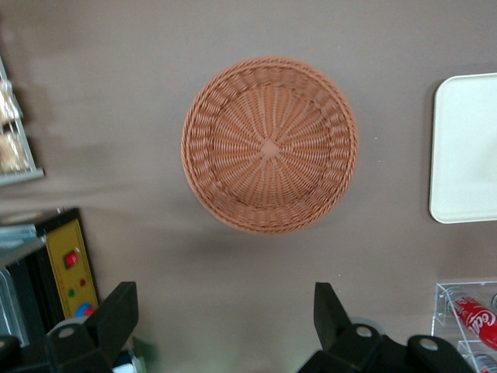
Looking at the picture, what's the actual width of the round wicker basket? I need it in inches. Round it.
11 in
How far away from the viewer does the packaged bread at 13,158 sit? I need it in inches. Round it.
21 in
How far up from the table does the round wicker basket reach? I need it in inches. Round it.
2 in
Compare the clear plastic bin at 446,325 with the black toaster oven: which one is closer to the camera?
the black toaster oven
